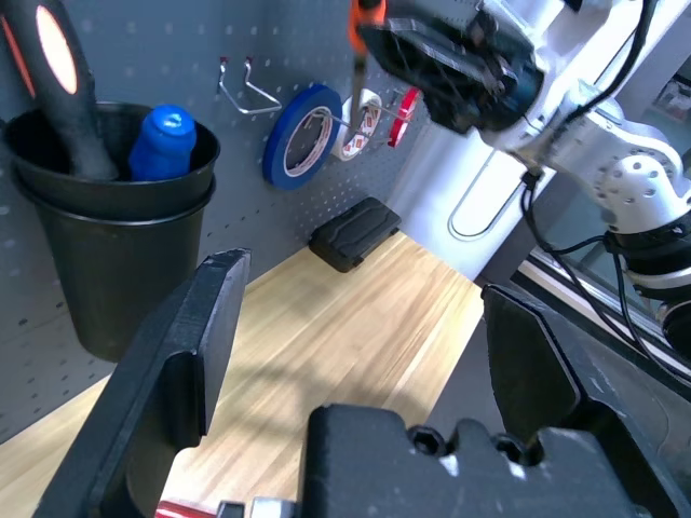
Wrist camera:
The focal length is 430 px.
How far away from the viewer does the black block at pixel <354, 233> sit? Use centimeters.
around 69.4 centimeters
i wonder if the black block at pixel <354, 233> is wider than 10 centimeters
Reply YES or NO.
NO
